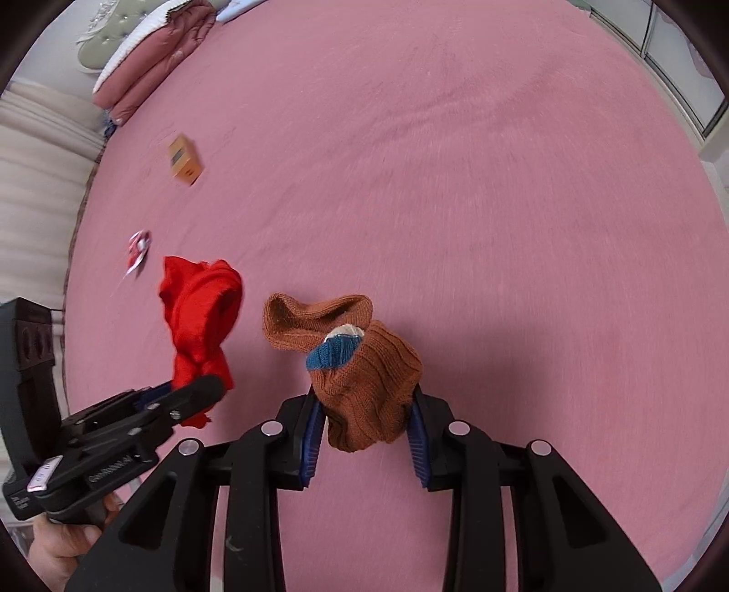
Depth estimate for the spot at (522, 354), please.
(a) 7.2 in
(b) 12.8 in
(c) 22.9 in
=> a
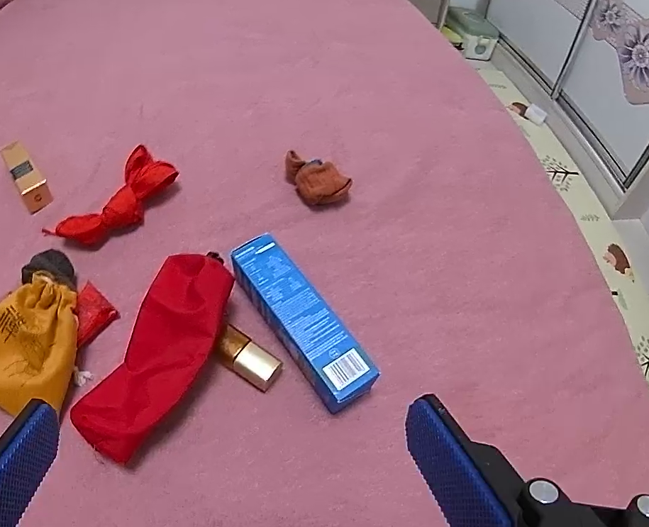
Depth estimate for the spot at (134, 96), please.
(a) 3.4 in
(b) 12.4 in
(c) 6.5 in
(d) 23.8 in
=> d
